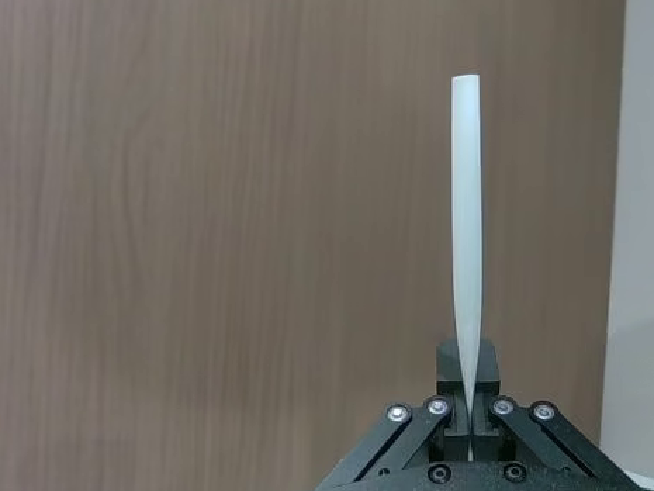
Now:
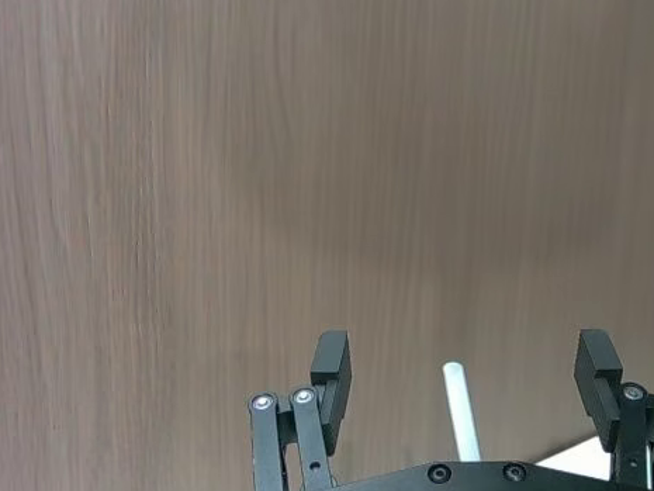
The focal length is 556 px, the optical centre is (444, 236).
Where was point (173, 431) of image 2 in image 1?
out of view
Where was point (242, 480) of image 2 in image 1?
out of view
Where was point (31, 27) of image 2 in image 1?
out of view
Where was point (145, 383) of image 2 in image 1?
out of view
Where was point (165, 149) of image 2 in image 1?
out of view
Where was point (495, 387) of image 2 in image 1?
out of view
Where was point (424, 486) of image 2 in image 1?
on the gripper
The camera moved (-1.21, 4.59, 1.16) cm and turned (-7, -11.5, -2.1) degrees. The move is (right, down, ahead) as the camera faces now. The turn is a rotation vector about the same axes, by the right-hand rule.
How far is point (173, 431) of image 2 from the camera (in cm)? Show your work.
Same point in image 1: out of view, so can't triangulate
Estimated depth: about 30.0 cm
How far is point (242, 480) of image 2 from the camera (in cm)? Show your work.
Same point in image 1: out of view, so can't triangulate
Estimated depth: about 33.2 cm
